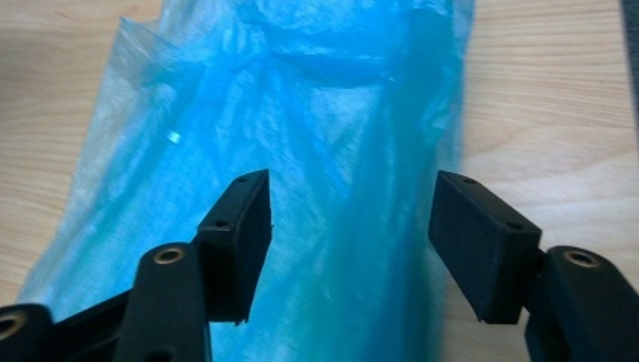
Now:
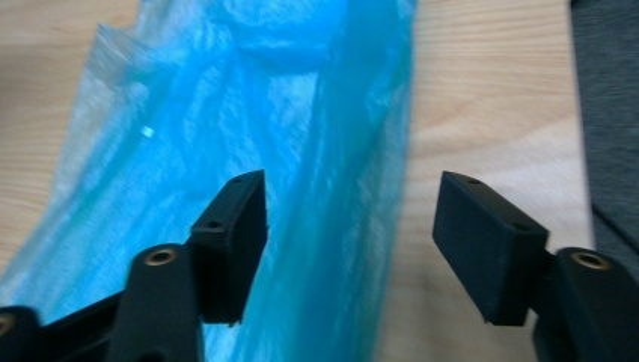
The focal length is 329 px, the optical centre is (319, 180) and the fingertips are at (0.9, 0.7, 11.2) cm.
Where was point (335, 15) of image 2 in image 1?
[381, 24]
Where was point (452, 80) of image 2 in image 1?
[504, 104]
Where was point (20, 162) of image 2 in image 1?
[26, 159]
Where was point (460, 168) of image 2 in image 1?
[515, 197]
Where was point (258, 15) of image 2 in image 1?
[293, 18]
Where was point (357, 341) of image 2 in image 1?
out of view
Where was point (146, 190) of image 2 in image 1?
[177, 202]
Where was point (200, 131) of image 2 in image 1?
[233, 140]
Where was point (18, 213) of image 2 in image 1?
[29, 216]
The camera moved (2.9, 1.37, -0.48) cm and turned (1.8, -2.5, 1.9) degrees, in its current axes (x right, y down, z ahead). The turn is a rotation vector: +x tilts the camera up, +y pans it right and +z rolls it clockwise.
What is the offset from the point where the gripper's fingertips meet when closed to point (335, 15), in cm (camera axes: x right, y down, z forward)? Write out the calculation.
In image 1: (381, 24)
Lens distortion: small
With the camera's turn undone = (381, 24) rotated by (-1.8, 2.5, -1.9) degrees = (390, 33)
Parallax in x = 390 - 335 = 55 px
Pixels from centre = 390 - 319 = 71 px
Depth = (focal length * move right - pixels from centre * move ahead) / parallax = (329 * 2.9 - 71 * (-0.48)) / 55 = (954.1 - (-34.08)) / 55 = 988.18 / 55 = 18.0 cm
Right of the camera = (x - centre x) * depth / focal length = (335 - 319) * 18.0 / 329 = 0.9 cm
Down from the camera = (y - centre y) * depth / focal length = (15 - 180) * 18.0 / 329 = -9.0 cm
From the fingertips = (right, down, depth) - fingertips = (0.9, -9.0, 18.0) - (0.9, 0.7, 11.2) = (0.0, -9.7, 6.8) cm
Is that point where the fingertips would close? no
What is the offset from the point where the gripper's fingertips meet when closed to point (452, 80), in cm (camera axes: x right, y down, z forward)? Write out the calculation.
In image 1: (504, 104)
Lens distortion: small
With the camera's turn undone = (504, 104) rotated by (-1.8, 2.5, -1.9) degrees = (519, 107)
Parallax in x = 519 - 452 = 67 px
Pixels from centre = 519 - 319 = 200 px
Depth = (focal length * move right - pixels from centre * move ahead) / parallax = (329 * 2.9 - 200 * (-0.48)) / 67 = (954.1 - (-96)) / 67 = 1050.1 / 67 = 15.7 cm
Right of the camera = (x - centre x) * depth / focal length = (452 - 319) * 15.7 / 329 = 6.3 cm
Down from the camera = (y - centre y) * depth / focal length = (80 - 180) * 15.7 / 329 = -4.8 cm
From the fingertips = (right, down, depth) - fingertips = (6.3, -4.8, 15.7) - (0.9, 0.7, 11.2) = (5.4, -5.5, 4.5) cm
Is that point where the fingertips would close? no
